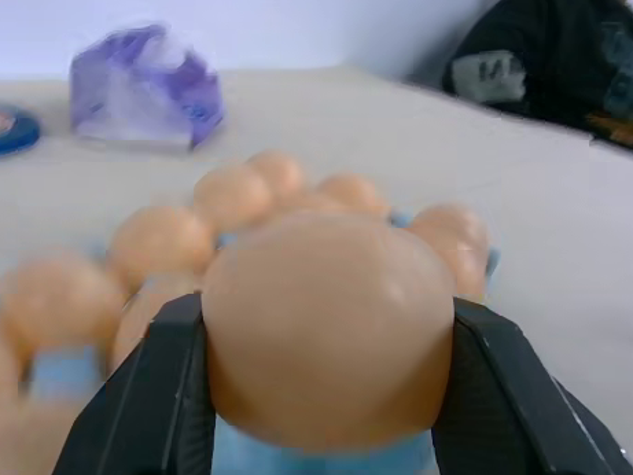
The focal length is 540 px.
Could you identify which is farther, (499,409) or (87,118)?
(87,118)

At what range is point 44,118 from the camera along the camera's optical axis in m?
0.447

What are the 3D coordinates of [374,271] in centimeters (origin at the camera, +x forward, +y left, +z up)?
(8.2, -0.9, -0.5)

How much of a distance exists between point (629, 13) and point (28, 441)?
3.594 ft

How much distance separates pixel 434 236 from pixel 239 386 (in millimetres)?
182

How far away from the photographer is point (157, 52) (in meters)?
0.439

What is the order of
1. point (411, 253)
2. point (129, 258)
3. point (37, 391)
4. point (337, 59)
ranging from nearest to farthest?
point (411, 253), point (37, 391), point (129, 258), point (337, 59)

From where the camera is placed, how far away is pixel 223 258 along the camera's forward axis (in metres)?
0.088

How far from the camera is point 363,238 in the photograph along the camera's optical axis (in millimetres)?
86

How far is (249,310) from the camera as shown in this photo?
80mm

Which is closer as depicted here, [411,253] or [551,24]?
[411,253]

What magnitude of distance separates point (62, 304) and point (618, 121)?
3.411 ft

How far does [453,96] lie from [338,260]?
2.950 feet

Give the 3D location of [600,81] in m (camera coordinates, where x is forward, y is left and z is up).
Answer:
(0.951, -0.474, 0.260)

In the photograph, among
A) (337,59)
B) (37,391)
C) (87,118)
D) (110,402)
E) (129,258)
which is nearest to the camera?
(110,402)

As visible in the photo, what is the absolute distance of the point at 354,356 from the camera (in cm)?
7.8

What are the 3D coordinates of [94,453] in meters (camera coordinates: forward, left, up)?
(0.060, 0.026, -0.025)

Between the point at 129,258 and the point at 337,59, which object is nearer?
the point at 129,258

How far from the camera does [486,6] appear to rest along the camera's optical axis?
106.5cm

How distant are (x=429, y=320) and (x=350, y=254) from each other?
0.051ft

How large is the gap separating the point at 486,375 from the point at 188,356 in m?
0.040

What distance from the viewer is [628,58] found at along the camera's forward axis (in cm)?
95.2

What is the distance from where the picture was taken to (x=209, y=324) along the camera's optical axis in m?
0.082
